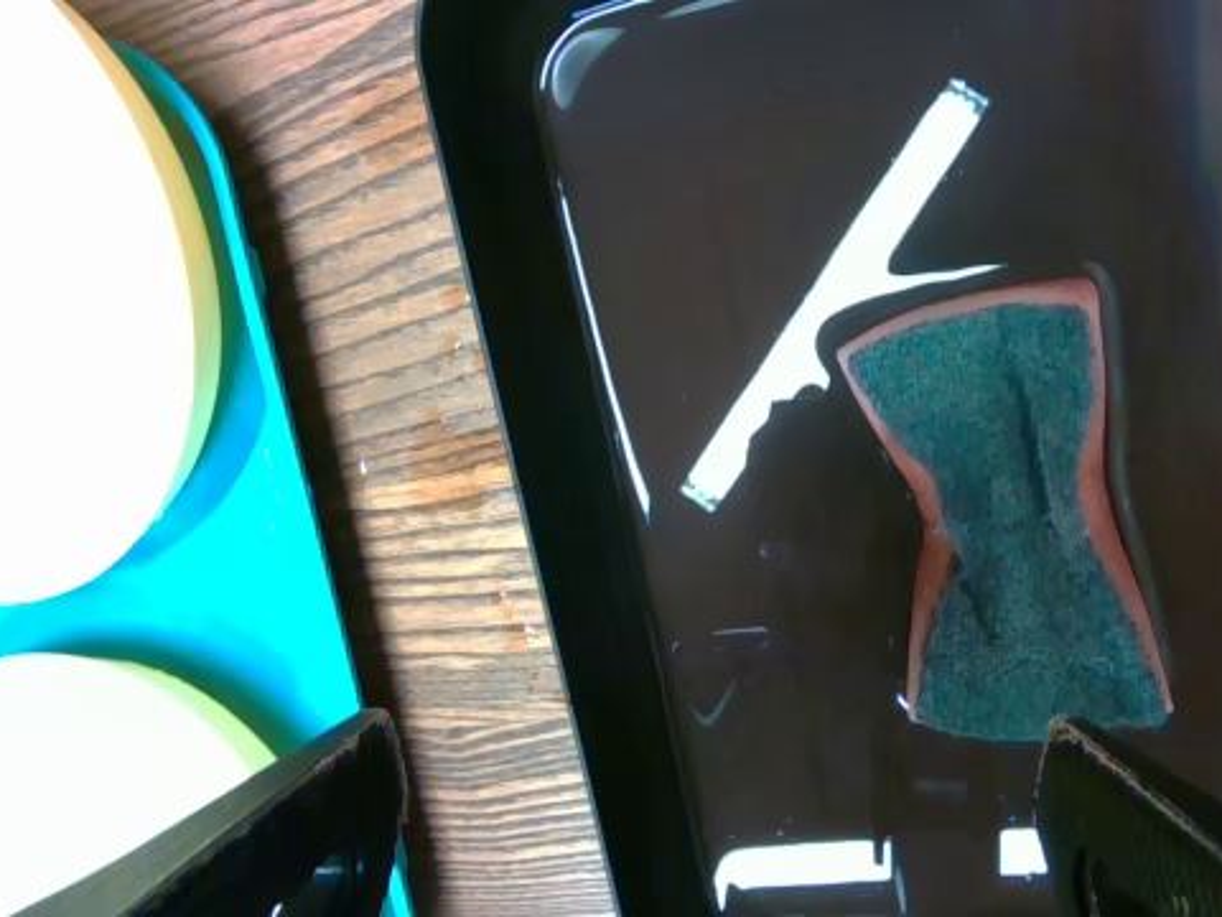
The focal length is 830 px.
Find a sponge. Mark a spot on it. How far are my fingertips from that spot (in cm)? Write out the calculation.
Where the fingertips would meet: at (713, 758), depth ≈ 9.5 cm
Sponge: at (973, 373), depth ≈ 16.1 cm
Ahead = object depth - fingertip depth = 16.1 - 9.5 = 6.6 cm
Right of the fingertips ≈ 5.0 cm
Down from the fingertips ≈ -5.1 cm
Distance = sqrt(ahead^2 + right^2 + down^2) = sqrt(6.6^2 + 5.0^2 + (-5.1)^2) = 9.7 cm
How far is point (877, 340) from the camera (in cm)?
16.8
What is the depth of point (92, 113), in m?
0.212
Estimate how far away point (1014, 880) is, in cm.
20.3
